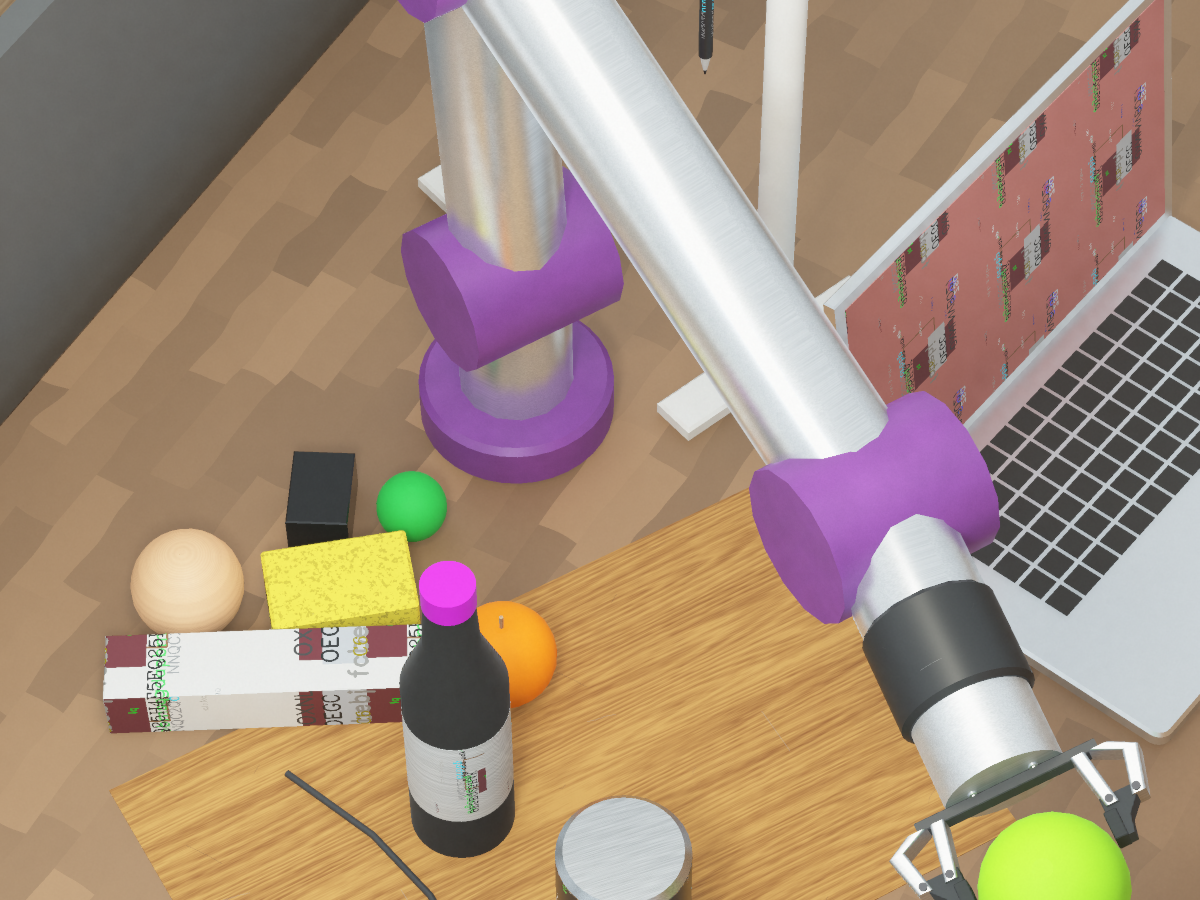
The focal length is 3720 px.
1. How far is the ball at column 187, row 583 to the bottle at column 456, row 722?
23 centimeters
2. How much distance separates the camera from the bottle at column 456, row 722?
201 centimeters
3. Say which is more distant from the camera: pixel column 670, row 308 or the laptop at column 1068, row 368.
The laptop at column 1068, row 368
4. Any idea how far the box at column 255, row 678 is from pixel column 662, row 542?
27 centimeters
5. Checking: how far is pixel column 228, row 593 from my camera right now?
218 centimeters
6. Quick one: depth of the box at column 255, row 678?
215 centimeters
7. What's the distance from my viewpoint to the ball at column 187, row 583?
217 centimeters
